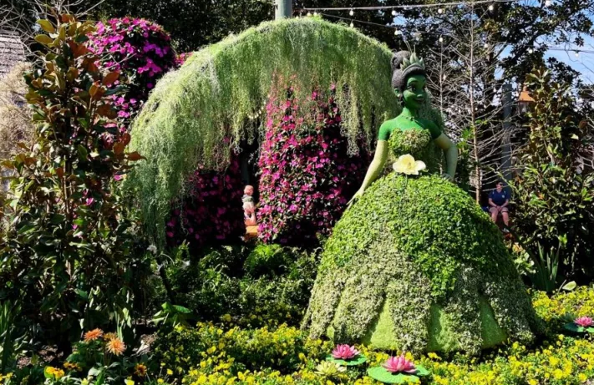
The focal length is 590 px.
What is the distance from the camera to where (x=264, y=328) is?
4.16 meters

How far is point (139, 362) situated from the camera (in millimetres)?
3390

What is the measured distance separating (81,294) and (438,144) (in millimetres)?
2758

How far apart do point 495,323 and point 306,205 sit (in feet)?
10.1

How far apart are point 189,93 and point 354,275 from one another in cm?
178

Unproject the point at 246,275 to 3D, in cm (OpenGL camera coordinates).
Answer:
(-50, -83, -590)

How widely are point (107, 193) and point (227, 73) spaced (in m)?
1.31

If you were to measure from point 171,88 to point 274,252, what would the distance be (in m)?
2.48

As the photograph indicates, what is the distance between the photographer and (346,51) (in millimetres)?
4760

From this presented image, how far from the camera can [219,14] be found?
659 inches

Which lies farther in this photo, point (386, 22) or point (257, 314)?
point (386, 22)

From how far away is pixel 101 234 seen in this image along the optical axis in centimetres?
360

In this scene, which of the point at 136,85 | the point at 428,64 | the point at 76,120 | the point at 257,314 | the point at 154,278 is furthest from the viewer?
the point at 428,64

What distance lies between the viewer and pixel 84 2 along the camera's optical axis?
47.3 feet

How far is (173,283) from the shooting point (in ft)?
17.5

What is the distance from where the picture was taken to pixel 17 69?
4.34 meters

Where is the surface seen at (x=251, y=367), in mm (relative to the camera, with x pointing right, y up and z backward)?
(-279, -1065, -3590)

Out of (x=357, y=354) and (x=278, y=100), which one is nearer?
(x=357, y=354)

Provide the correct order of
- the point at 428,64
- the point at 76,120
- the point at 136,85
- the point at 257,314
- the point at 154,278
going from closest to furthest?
the point at 76,120, the point at 154,278, the point at 257,314, the point at 136,85, the point at 428,64

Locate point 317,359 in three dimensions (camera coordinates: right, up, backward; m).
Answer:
(0.13, -1.03, -3.66)

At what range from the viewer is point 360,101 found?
5121 mm

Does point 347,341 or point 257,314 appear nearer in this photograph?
point 347,341

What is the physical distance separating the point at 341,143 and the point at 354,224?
2.69 meters
